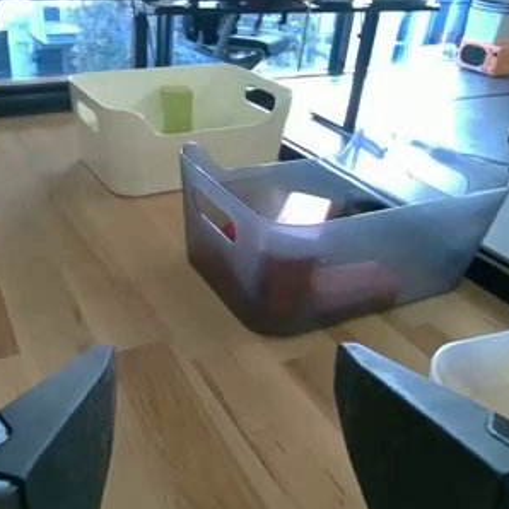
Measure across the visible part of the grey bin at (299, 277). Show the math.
Physical size ≈ 20.3 cm
Edge pixels: (187, 242), (492, 221)
Size in pixels = √((492 − 187)² + (242 − 221)²) = 306 px
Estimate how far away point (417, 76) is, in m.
4.68
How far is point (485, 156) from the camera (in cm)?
320.2
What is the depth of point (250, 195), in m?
0.43
